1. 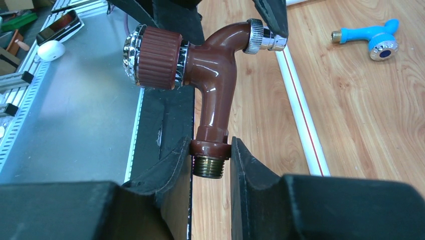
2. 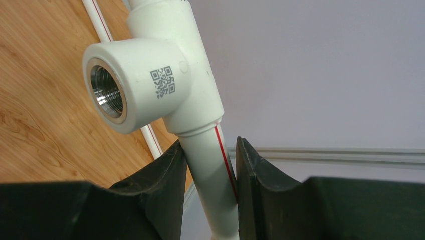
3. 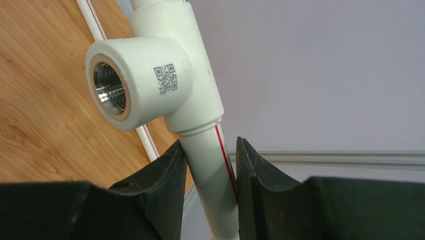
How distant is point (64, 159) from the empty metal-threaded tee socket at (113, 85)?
15.1 inches.
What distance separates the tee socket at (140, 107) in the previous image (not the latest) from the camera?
3.4 inches.
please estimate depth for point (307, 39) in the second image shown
16.3 inches.
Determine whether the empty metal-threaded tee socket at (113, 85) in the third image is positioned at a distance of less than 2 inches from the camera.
No.
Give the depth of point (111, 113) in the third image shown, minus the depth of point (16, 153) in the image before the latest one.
-9.7 inches.
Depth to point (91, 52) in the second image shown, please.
3.4 inches.
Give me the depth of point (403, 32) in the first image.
15.2 inches.
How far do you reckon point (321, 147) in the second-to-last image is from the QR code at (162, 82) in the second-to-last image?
22.5 inches.
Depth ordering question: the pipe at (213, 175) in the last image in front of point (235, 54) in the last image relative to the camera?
Yes.
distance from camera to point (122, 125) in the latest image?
3.8 inches.
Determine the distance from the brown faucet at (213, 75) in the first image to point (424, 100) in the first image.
14.9 inches.
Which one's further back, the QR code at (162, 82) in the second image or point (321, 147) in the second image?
Point (321, 147) in the second image.
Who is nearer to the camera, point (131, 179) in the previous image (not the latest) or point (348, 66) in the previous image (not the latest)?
Point (131, 179) in the previous image (not the latest).
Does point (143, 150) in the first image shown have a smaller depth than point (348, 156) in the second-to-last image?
Yes.
